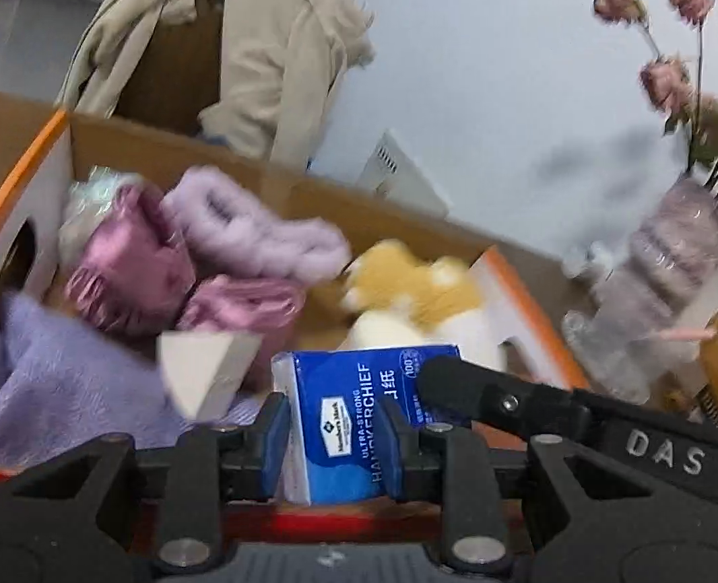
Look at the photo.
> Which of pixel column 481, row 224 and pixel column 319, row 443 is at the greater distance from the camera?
pixel column 481, row 224
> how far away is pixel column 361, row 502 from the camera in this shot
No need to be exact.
0.15 meters
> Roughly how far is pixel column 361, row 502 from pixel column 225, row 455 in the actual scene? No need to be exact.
0.07 meters
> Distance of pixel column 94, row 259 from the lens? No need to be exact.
0.18 meters
